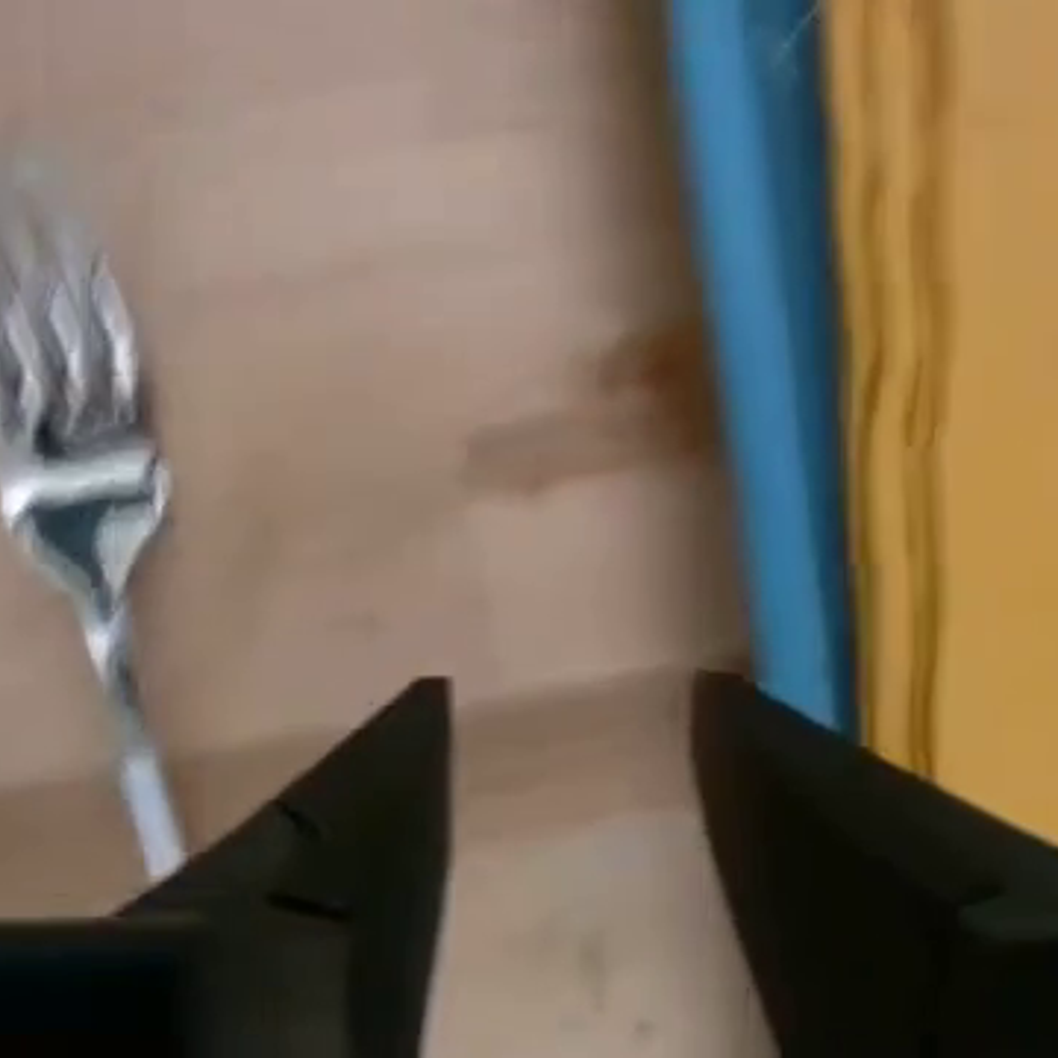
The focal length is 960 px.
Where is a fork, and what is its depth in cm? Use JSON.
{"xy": [77, 486], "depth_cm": 14.3}
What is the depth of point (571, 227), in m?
0.148
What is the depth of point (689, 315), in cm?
15.3
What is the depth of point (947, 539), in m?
0.152
